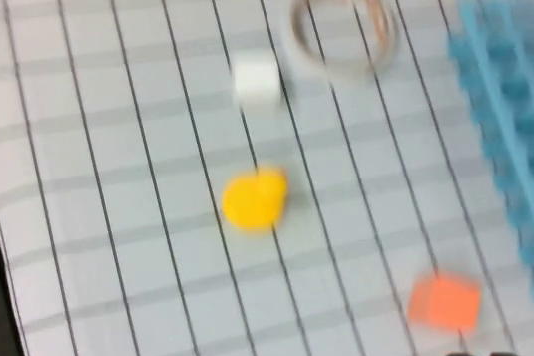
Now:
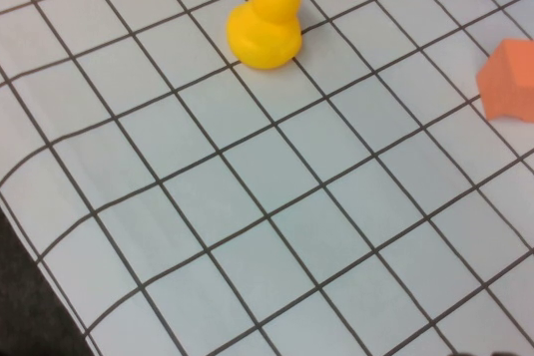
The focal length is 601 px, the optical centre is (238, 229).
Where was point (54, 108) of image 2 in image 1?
[64, 216]
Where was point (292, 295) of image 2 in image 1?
out of view
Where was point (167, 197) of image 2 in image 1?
[125, 316]
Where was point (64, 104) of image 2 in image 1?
[72, 214]
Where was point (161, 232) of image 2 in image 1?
[110, 344]
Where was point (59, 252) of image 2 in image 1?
[32, 338]
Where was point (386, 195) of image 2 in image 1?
out of view
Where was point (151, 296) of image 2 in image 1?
out of view
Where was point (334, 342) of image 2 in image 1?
out of view
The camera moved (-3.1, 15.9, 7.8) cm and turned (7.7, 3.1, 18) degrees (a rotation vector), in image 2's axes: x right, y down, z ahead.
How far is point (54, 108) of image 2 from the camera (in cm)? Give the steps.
Match in image 1: (64, 216)
Lens distortion: small
Corrected for the turn = (64, 216) rotated by (-7.7, -3.1, -18) degrees = (44, 358)
Disparity in y = 358 − 108 = 250 px
Pixels from centre = 358 − 229 = 129 px
Depth = (focal length × move down − pixels from centre × move ahead) ÷ disparity = (601 × 15.9 − 129 × 7.8) ÷ 250 = (9555.9 − 1006.2) ÷ 250 = 8549.7 ÷ 250 = 34.2 cm
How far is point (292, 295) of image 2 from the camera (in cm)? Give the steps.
Match in image 1: out of view, so can't triangulate
Depth ≈ 31.4 cm
